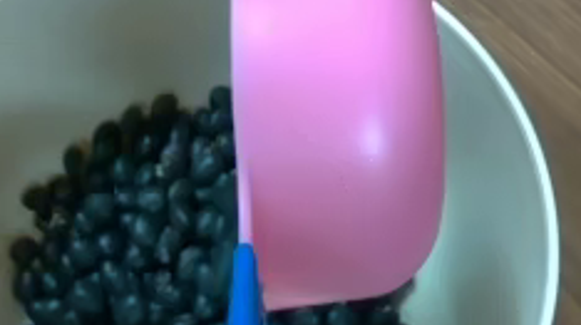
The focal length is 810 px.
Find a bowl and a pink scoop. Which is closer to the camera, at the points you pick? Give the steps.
Bowl: at (100, 33), depth ≈ 23.4 cm
Pink scoop: at (336, 73), depth ≈ 12.4 cm
Comparison: 12.4 < 23.4
Closer to the camera: pink scoop
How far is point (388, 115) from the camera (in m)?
0.124
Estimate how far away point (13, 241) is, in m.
0.242
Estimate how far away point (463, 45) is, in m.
0.200
